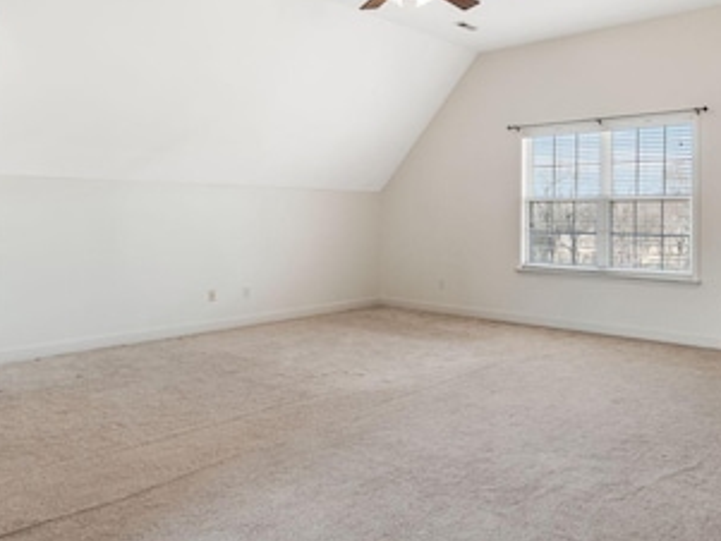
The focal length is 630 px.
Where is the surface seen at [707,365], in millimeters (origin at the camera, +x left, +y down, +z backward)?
(-2693, 725, -4634)

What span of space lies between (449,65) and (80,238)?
3.92 metres

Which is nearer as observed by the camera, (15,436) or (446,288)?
(15,436)

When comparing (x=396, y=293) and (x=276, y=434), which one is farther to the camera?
(x=396, y=293)

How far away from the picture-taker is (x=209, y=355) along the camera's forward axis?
5.50 m

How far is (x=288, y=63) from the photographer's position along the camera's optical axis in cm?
560

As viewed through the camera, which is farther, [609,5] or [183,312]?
[183,312]

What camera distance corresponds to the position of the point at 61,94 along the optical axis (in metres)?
4.88

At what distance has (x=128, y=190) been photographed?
5960 millimetres

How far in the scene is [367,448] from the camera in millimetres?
3295

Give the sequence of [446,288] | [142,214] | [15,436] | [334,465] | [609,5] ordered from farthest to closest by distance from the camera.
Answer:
[446,288] → [142,214] → [609,5] → [15,436] → [334,465]

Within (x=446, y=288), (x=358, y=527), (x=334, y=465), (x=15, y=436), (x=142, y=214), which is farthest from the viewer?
(x=446, y=288)

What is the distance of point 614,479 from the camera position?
9.13ft

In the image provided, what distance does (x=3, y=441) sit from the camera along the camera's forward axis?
3611 mm

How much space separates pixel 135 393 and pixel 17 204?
6.61 ft

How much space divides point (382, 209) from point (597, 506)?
5772 millimetres

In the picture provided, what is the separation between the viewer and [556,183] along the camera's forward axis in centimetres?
628

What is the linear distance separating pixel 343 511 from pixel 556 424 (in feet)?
4.80

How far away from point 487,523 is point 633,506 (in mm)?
618

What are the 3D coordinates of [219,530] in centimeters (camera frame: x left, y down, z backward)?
(49, 94, -254)

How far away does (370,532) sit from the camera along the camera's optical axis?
2455mm

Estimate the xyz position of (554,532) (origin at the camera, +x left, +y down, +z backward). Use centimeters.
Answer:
(-74, 96, -237)

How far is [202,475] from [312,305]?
4.42 meters
